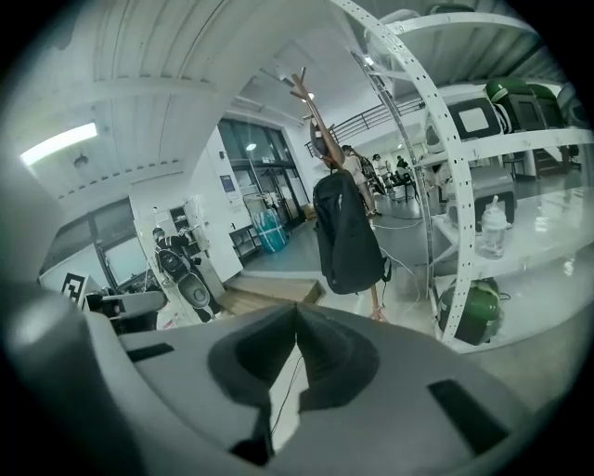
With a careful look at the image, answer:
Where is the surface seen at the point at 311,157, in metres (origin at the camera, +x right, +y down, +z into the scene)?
(0.717, -3.670, 6.094)

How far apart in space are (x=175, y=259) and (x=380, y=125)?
7.183 meters

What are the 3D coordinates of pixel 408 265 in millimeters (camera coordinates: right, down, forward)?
(881, 235, 911)

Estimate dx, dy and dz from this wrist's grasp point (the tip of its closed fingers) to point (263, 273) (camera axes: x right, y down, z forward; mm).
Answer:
(-511, 548, 2014)

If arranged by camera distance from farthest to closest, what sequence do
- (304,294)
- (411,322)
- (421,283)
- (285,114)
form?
(285,114) > (304,294) > (421,283) > (411,322)

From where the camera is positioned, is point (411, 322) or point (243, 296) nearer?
point (411, 322)

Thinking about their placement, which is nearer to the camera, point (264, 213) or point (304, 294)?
point (304, 294)

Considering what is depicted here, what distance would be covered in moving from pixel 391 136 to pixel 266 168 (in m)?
5.077

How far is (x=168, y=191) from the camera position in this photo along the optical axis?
82.21 inches

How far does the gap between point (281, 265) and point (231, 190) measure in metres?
2.381

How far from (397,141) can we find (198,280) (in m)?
7.319

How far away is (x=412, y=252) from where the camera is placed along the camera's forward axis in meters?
1.029

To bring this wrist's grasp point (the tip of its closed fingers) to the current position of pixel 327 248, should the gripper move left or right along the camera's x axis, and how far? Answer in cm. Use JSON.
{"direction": "right", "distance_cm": 15.9}

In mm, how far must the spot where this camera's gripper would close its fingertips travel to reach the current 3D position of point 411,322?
1210

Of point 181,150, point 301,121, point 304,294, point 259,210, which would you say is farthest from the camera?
point 301,121

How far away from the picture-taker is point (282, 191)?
16.316 feet

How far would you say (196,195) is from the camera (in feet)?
7.927

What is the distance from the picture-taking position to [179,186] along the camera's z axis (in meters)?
2.275

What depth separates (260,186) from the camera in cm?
421.1

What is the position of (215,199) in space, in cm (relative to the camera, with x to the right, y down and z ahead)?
(-181.0, -81.1, 285.5)

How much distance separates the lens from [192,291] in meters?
1.526

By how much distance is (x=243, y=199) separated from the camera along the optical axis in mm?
3486

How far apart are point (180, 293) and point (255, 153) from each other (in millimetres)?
4600

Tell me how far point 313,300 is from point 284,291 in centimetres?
34.2

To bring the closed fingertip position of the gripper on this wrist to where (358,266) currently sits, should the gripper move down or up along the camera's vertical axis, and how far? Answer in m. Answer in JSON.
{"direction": "down", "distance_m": 0.072}

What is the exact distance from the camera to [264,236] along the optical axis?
113.66 inches

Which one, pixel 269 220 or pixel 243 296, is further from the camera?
pixel 269 220
